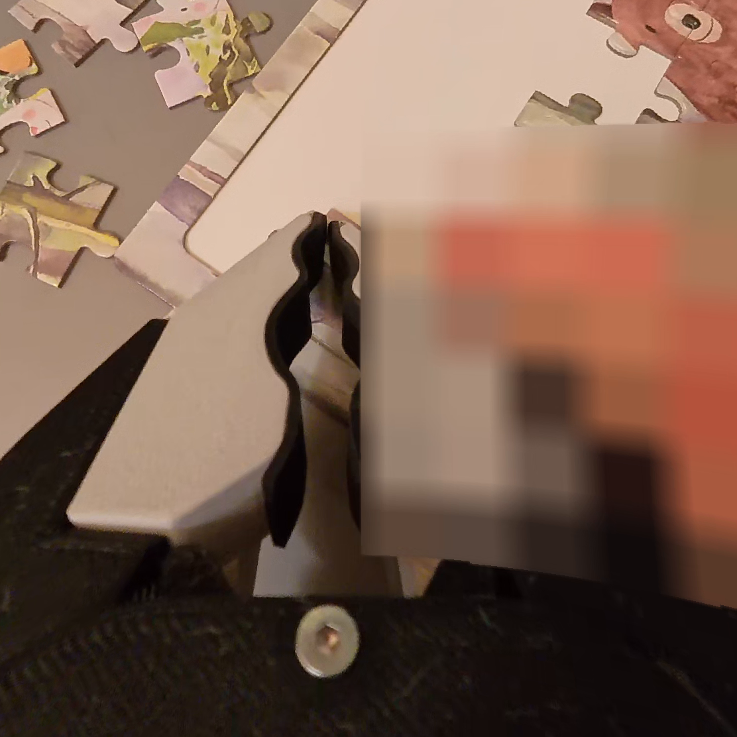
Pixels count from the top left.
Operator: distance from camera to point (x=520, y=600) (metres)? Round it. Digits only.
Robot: 0.07
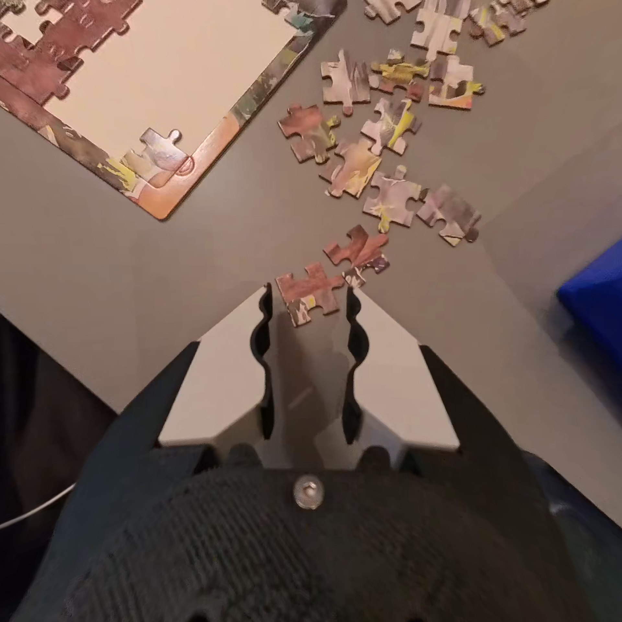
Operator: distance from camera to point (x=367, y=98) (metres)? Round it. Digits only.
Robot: 0.19
